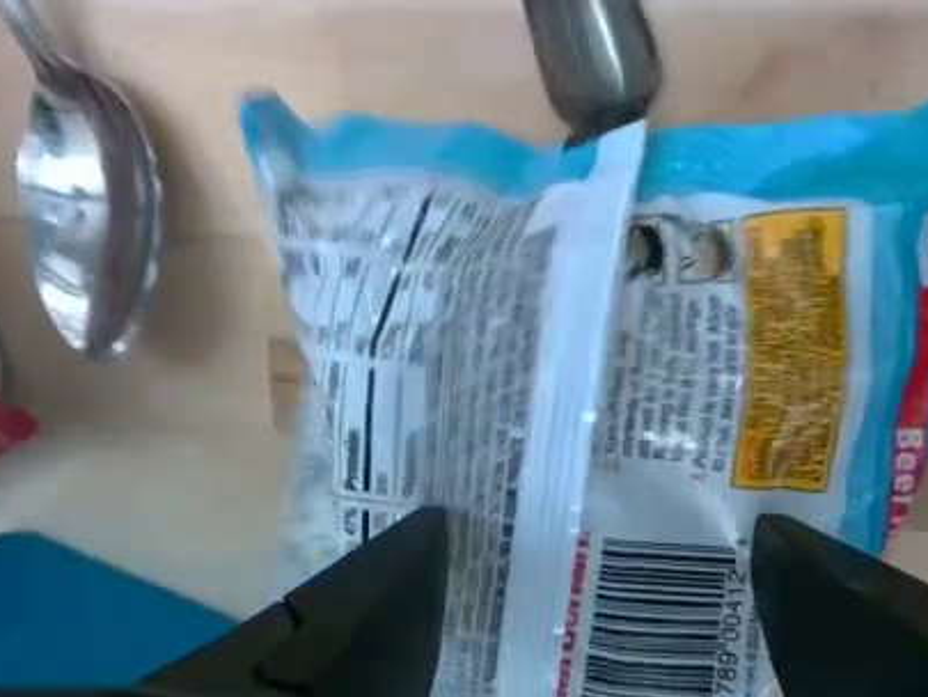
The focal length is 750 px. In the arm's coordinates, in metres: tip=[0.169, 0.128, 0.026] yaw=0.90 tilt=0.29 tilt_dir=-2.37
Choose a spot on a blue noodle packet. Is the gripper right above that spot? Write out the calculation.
Blue noodle packet: pixel (649, 436)
Going straight down, the gripper lands at: (607, 543)
Gap right in the image: about 0.005 m
Gap up in the image: about 0.015 m
Image right, in the arm's axes = (cos(yaw), sin(yaw)) = (cos(0.90), sin(0.90)) = (0.622, 0.783)
Image up, in the arm's axes = (-sin(yaw), cos(yaw)) = (-0.783, 0.622)
Move = gap right * image right + gap up * image up = 0.005 * (0.622, 0.783) + 0.015 * (-0.783, 0.622) = (-0.009, 0.013) m
New position = tip + move = (0.169, 0.128) + (-0.009, 0.013) = (0.160, 0.141) m
Distance to move = sqrt((-0.009)^2 + 0.013^2) = 0.016 m
Lined up (within 0.02 m)? 0.016 < 0.02, so yes
